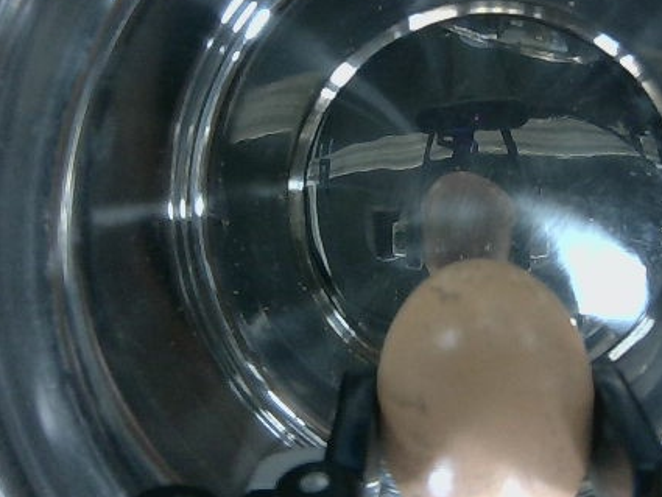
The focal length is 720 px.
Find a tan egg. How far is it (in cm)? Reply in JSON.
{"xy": [485, 365], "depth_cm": 13.7}
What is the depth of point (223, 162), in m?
0.235
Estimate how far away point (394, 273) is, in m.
0.252
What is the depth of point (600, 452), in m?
0.145
